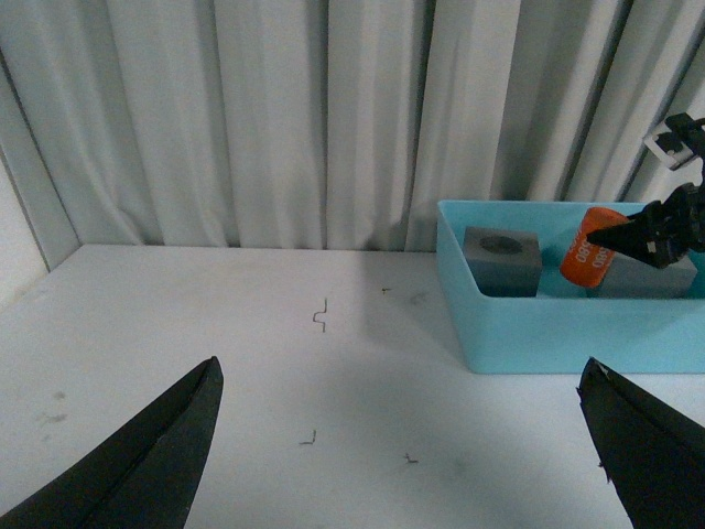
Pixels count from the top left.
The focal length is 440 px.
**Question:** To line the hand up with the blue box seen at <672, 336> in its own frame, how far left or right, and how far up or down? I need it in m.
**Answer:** 0.303 m right, 0.198 m down

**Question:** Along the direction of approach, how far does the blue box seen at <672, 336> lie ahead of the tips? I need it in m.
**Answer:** ~0.257 m

